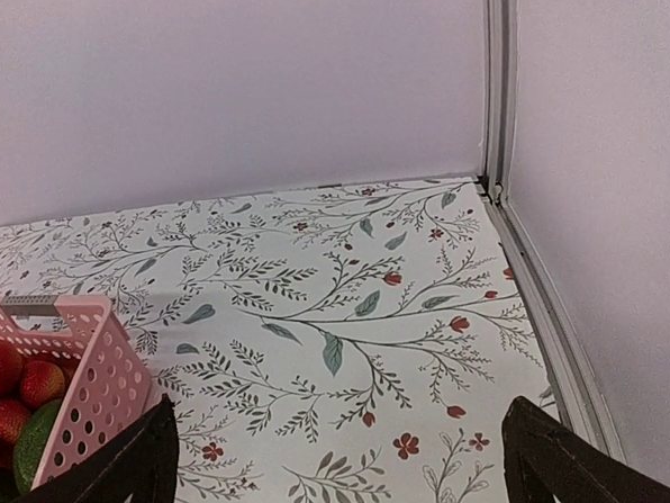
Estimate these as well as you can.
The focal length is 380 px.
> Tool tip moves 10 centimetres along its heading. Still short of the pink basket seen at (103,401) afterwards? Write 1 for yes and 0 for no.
0
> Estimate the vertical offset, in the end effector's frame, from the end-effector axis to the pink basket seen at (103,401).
9.5 centimetres down
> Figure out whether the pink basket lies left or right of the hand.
left
